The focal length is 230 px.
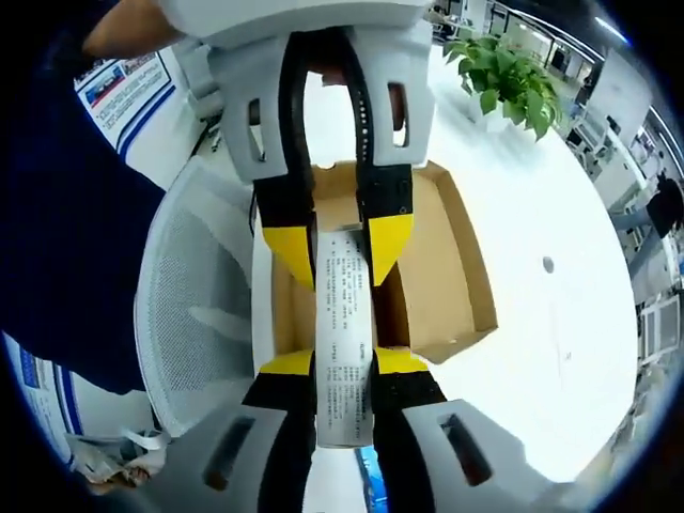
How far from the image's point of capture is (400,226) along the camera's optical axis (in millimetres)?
100

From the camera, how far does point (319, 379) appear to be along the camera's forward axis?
0.099 m

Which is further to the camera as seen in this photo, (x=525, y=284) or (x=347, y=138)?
(x=347, y=138)

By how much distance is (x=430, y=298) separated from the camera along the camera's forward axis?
272 mm

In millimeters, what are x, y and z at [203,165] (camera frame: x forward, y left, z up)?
(328, 251, 158)

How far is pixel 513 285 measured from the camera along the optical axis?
328mm

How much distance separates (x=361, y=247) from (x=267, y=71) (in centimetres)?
10.2

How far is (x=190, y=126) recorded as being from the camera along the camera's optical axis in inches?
54.95

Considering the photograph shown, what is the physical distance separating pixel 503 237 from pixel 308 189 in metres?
0.436

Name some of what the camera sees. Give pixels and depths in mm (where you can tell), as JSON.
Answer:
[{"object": "white mesh chair", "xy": [203, 289]}, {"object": "white table", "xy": [534, 214], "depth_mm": 387}, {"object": "box", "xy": [438, 267], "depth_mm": 306}, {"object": "green plant", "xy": [502, 75]}]

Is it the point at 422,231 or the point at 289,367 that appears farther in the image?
the point at 422,231

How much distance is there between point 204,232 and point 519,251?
59.6 cm

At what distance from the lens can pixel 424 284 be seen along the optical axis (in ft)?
0.911

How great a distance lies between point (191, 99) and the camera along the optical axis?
131.9 centimetres

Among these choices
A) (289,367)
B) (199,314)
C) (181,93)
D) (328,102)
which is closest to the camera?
(289,367)

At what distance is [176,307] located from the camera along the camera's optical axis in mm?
250

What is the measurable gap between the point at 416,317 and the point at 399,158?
0.691ft

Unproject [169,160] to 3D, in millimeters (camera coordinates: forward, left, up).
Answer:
(1200, 1288, 683)
